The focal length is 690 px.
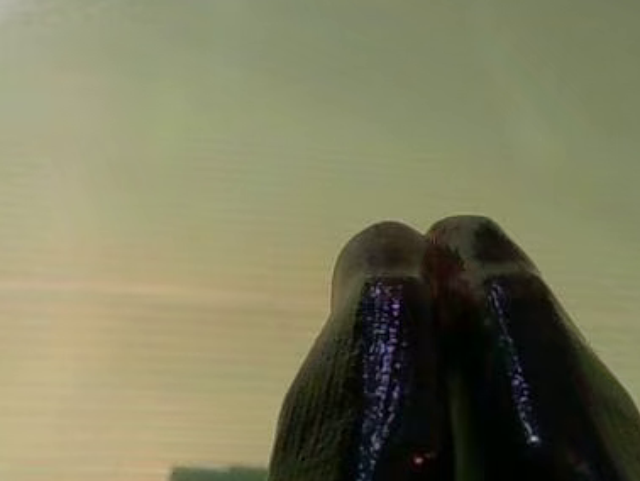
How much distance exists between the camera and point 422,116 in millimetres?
182

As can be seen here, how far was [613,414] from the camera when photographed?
6.3 centimetres

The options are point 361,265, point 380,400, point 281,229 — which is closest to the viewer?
point 380,400

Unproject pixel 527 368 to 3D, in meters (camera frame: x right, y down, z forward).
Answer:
(0.020, 0.012, 0.065)

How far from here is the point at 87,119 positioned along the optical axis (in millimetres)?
169

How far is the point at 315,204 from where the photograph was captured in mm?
160

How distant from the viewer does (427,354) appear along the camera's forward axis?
0.227ft

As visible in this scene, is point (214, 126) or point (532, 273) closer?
point (532, 273)

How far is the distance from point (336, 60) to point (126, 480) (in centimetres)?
12.3

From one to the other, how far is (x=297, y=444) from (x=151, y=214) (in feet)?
0.32

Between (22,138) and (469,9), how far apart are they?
13.9 cm

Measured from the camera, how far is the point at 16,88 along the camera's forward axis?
6.79 inches

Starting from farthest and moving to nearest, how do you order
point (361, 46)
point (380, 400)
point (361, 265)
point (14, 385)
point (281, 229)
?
point (361, 46), point (281, 229), point (14, 385), point (361, 265), point (380, 400)

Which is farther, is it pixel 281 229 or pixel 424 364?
pixel 281 229

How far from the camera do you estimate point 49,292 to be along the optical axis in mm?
140

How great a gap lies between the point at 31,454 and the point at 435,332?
0.08m

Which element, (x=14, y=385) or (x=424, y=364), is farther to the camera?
(x=14, y=385)

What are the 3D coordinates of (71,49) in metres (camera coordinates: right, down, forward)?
(-0.066, -0.051, 0.183)

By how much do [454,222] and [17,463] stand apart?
0.08 m

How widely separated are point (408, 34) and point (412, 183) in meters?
0.06

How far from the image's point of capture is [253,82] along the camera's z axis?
0.600 ft

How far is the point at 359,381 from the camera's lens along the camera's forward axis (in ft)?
0.21

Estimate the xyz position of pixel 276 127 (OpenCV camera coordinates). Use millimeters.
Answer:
(-11, -29, 174)
